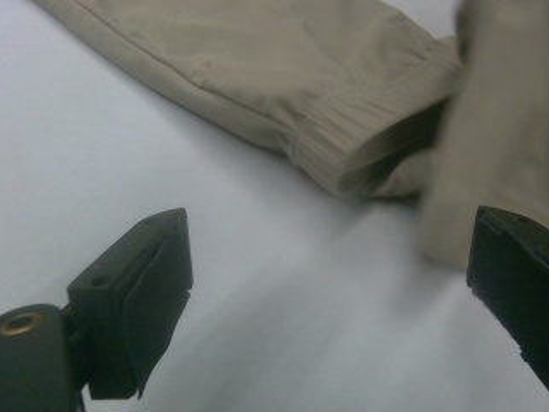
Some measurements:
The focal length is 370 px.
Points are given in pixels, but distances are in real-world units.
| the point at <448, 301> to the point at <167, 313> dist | 10.7 centimeters |
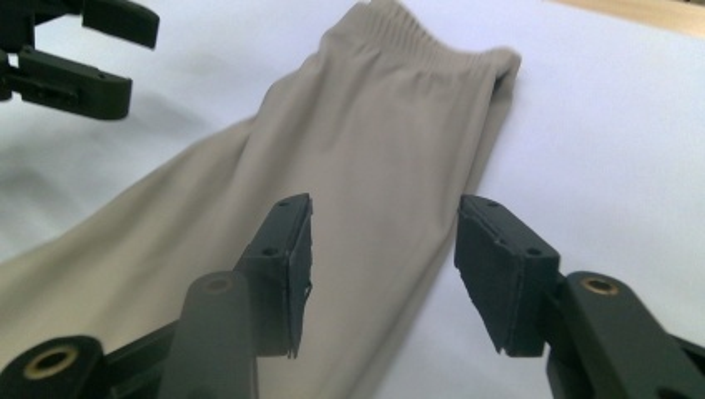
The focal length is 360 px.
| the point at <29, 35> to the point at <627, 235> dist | 30.5 centimeters |
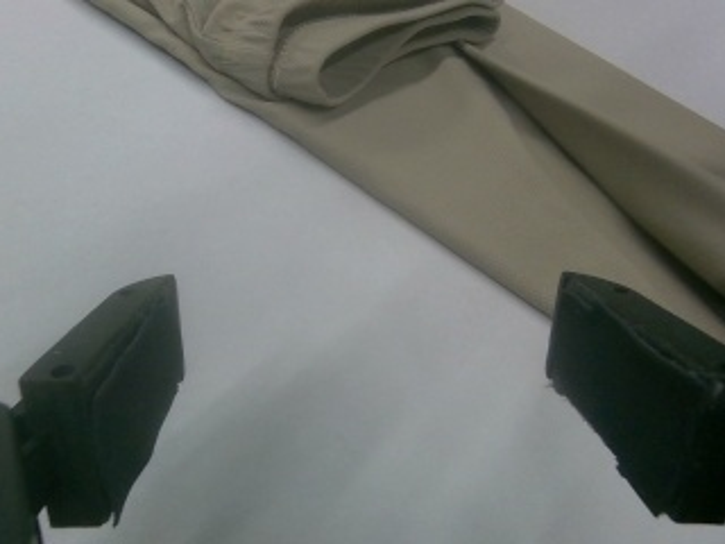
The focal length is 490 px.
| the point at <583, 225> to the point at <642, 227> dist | 2.4 centimeters |
